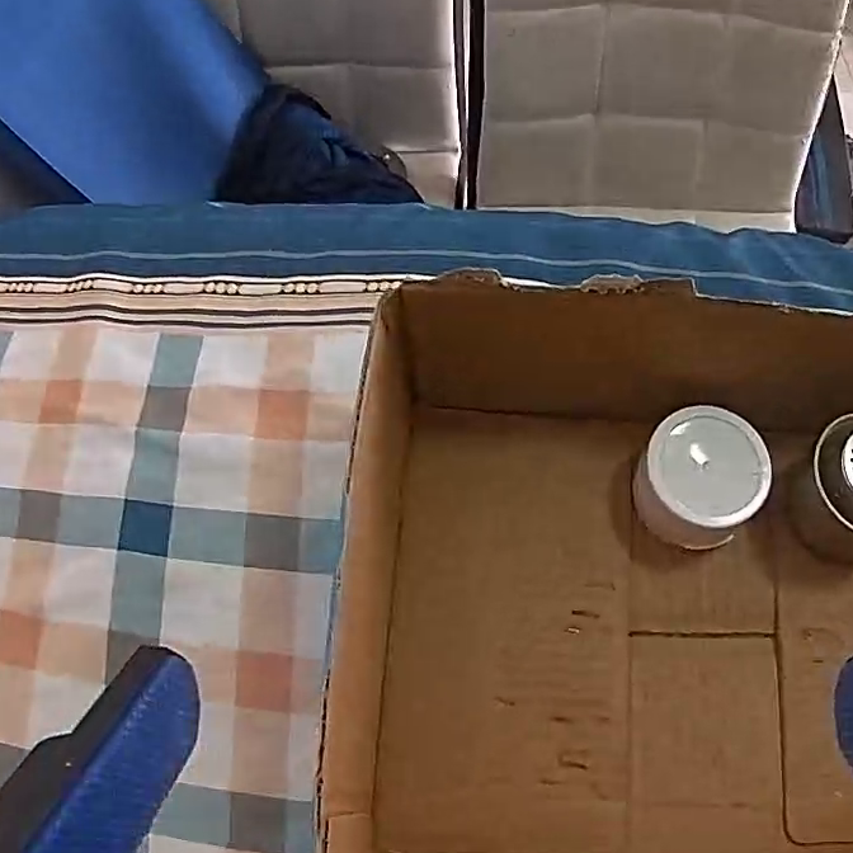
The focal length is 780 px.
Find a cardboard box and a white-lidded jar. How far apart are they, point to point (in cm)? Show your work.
Cardboard box: pixel (574, 716), depth: about 32.5 cm
White-lidded jar: pixel (701, 470), depth: about 34.7 cm
Difference in the image plane: about 12.2 cm
Depth difference = 34.7 - 32.5 = 2.2 cm
Straight-line distance = sqrt(difference in the image plane^2 + depth difference^2) = sqrt(12.2^2 + 2.2^2) = 12.4 cm
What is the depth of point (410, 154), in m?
0.856
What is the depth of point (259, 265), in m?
0.426
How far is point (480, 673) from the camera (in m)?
0.332
